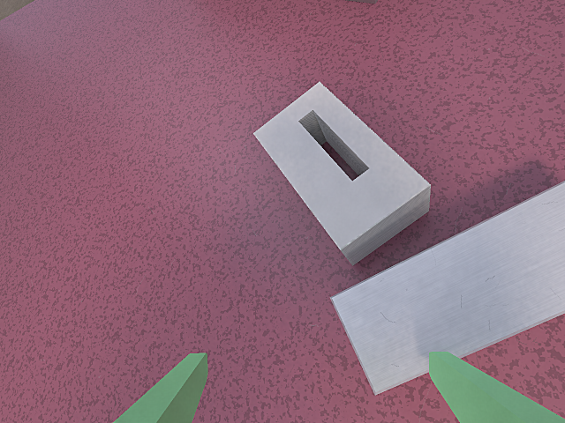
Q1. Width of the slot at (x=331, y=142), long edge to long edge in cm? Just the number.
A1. 1.0

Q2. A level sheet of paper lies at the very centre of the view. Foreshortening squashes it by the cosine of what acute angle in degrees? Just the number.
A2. 31

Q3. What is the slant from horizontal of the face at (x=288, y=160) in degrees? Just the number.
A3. 0

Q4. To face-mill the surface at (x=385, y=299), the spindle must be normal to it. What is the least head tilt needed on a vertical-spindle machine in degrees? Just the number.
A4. 0

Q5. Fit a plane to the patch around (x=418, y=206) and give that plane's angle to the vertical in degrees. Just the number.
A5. 0

